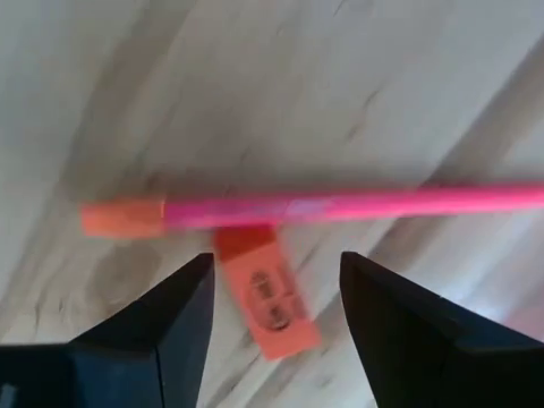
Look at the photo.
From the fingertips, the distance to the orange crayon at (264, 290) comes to 1.7 centimetres.
